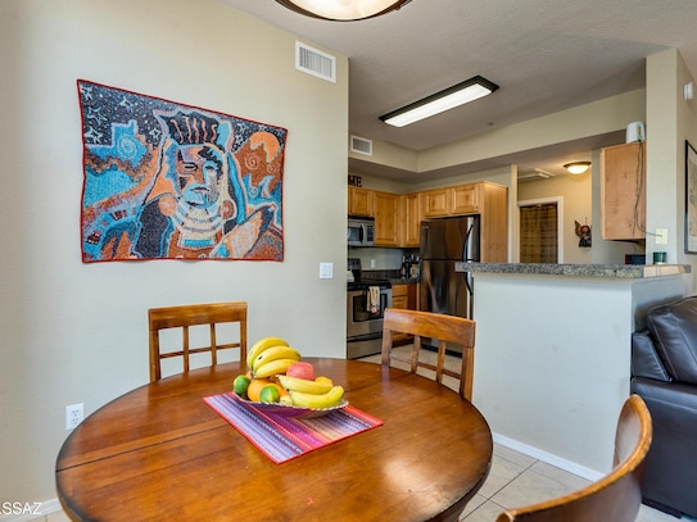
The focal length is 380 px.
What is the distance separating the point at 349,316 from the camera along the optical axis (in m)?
4.38

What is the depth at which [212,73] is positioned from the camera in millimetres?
2214

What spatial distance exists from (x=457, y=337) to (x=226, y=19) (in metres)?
2.27

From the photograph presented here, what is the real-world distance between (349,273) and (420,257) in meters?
1.21

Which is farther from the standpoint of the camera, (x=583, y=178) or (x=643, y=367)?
(x=583, y=178)

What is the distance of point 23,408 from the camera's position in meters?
1.68

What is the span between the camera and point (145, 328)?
78.1 inches

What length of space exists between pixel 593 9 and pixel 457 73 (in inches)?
38.8

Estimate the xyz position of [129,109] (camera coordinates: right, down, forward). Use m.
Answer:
(-1.13, -0.78, 1.91)

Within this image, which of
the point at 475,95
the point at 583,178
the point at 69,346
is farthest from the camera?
the point at 583,178

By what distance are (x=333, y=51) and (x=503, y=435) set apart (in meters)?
2.94

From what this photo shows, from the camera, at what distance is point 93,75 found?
5.98 ft

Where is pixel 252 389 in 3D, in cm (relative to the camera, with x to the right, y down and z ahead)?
(-28, 37, 109)

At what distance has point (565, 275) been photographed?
2166 mm

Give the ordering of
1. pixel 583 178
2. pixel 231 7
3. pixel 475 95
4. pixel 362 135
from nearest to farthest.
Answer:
1. pixel 231 7
2. pixel 475 95
3. pixel 362 135
4. pixel 583 178

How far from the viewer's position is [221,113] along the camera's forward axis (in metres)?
2.23

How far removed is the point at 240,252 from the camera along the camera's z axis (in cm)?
231

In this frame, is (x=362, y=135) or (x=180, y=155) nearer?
(x=180, y=155)

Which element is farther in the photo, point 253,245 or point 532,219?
point 532,219

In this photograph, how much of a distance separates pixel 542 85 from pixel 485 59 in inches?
30.3

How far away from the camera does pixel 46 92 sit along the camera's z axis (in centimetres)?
171

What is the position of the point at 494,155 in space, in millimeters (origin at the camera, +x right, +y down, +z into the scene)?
(1723, -1244, 4478)

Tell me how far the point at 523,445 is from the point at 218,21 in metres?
3.21
